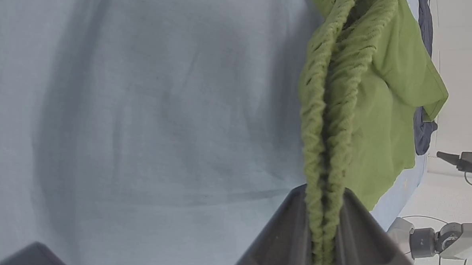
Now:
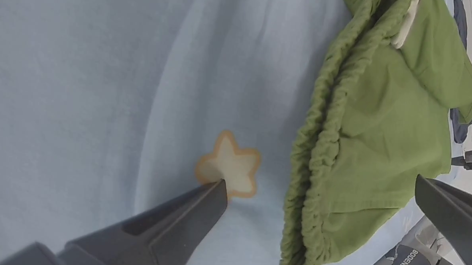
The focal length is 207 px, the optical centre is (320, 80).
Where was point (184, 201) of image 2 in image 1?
on the gripper
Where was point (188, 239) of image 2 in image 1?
on the gripper
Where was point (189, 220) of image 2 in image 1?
on the gripper
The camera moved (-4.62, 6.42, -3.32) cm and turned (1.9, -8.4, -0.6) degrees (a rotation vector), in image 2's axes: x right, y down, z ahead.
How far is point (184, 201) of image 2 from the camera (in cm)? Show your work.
Match in image 1: it moves with the camera, so can't triangulate
Estimated depth ≈ 5.9 cm
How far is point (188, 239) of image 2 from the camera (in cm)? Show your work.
Match in image 1: it moves with the camera, so can't triangulate
Estimated depth ≈ 5.4 cm
